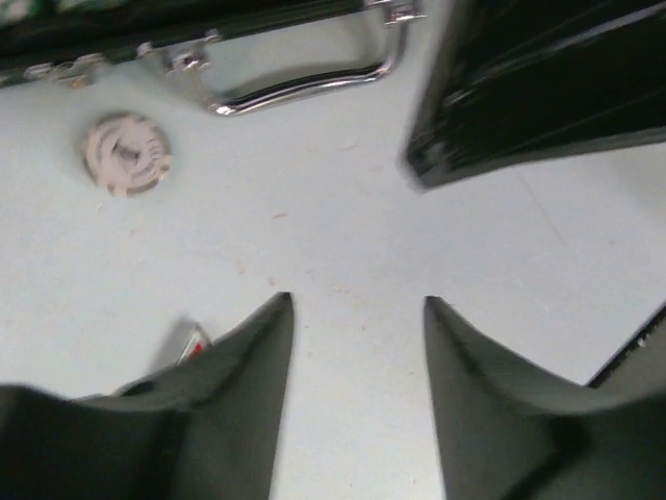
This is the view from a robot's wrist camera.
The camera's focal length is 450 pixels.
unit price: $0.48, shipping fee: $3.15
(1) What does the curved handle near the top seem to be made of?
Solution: It seems to be made of shiny metal.
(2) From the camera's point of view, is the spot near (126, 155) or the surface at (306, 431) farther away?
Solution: surface at (306, 431)
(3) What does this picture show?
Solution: A gripper's two dark fingers reach over a pale, marked surface with a round chip, a dark case with a handle, a black angular object and a small red-and-white item.
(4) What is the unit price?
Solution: $0.48
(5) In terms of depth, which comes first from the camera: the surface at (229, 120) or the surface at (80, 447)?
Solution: surface at (80, 447)
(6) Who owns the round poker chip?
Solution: Can't tell from the photo.
